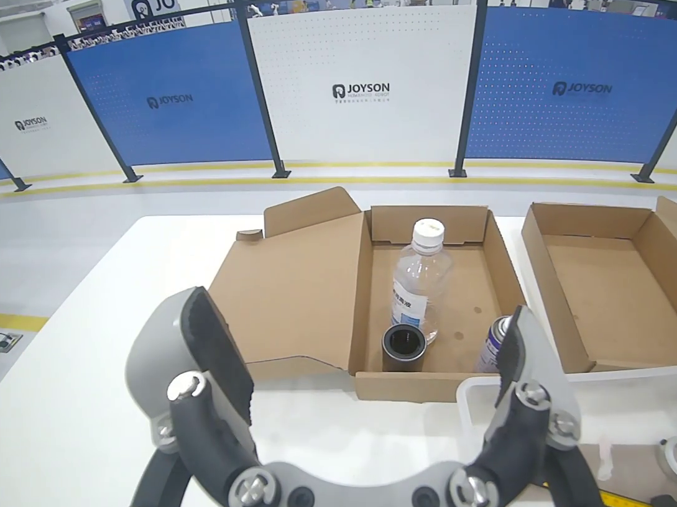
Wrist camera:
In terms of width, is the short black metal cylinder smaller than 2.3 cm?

no

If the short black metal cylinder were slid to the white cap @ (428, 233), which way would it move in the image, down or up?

up

